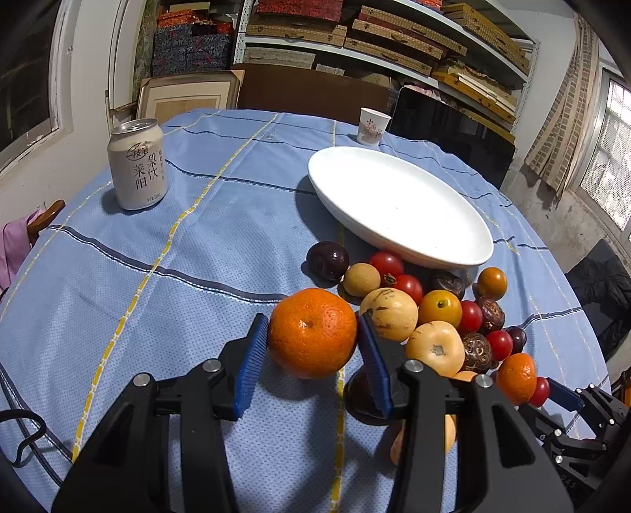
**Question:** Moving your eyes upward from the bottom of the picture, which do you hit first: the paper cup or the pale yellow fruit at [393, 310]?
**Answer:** the pale yellow fruit

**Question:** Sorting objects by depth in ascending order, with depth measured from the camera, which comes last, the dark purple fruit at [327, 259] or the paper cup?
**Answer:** the paper cup

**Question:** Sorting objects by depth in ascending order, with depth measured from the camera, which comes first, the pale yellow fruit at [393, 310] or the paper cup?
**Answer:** the pale yellow fruit

